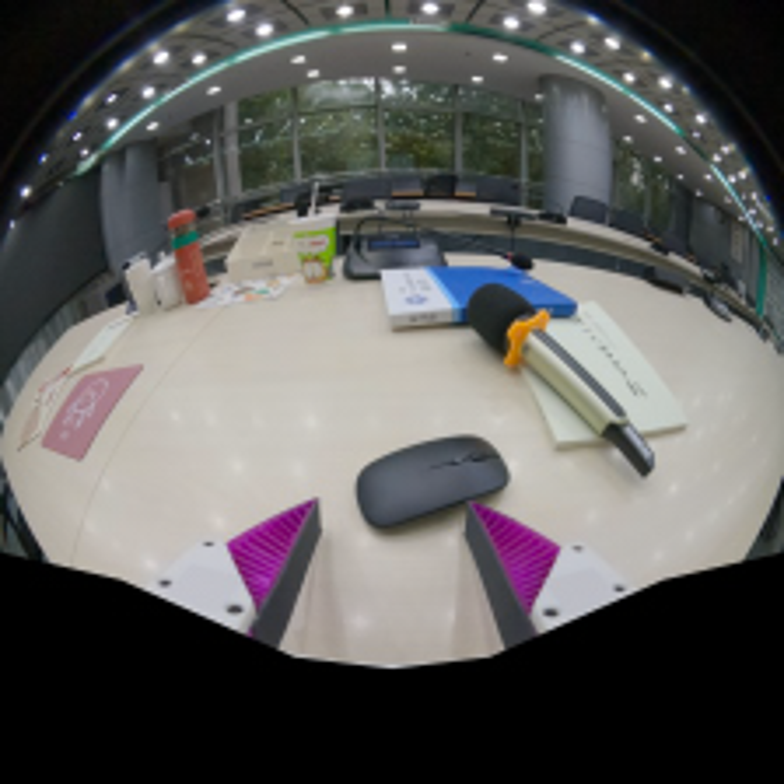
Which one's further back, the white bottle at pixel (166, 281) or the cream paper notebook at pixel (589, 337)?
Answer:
The white bottle is deeper.
